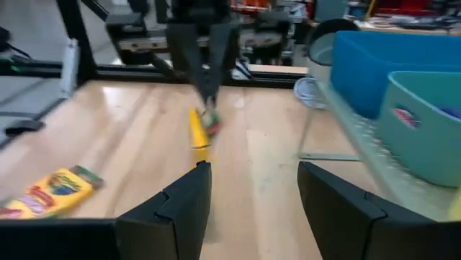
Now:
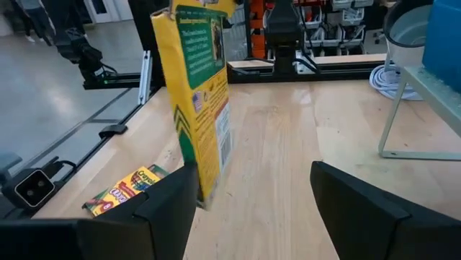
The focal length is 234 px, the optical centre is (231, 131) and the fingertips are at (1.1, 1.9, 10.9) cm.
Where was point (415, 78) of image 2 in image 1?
[324, 92]
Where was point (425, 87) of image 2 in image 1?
[330, 100]
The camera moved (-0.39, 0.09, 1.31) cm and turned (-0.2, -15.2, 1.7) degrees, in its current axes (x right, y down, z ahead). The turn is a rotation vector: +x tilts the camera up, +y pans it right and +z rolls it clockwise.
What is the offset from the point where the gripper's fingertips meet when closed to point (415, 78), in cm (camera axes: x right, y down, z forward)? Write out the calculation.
Match in image 1: (324, 92)
Lens distortion: small, but the shift is too small to rely on once the turn is undone
Depth ~ 26.1 cm
Right of the camera ~ 20.9 cm
Down from the camera ~ -6.0 cm
From the fingertips = (right, down, depth) - fingertips = (20.9, -6.0, 26.1) - (1.1, 1.9, 10.9) = (19.8, -7.9, 15.2) cm
Between the fingers? no
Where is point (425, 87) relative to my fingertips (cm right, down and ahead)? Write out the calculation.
Match in image 1: (330, 100)
Lens distortion: small, but the shift is too small to rely on once the turn is undone
Depth ~ 24.2 cm
Right of the camera ~ 20.4 cm
Down from the camera ~ -4.6 cm
From the fingertips = (right, down, depth) - fingertips = (20.4, -4.6, 24.2) - (1.1, 1.9, 10.9) = (19.3, -6.5, 13.3) cm
Between the fingers? no
